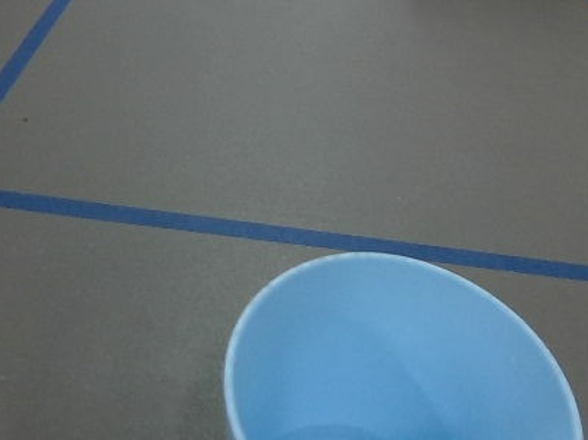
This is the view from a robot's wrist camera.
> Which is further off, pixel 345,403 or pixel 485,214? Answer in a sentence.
Pixel 485,214 is the farther one.
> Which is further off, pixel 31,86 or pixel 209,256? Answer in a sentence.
Pixel 31,86 is the farther one.
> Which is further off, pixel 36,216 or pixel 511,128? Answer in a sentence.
Pixel 511,128 is the farther one.
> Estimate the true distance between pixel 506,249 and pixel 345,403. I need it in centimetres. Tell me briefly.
~13.8 centimetres
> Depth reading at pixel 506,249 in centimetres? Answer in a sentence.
The camera is 31.4 centimetres from pixel 506,249.
